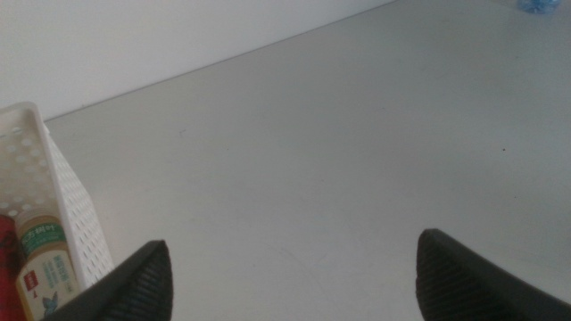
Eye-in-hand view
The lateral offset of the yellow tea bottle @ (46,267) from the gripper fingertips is 22.2cm to the left.
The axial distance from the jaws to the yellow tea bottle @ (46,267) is 21.3cm.
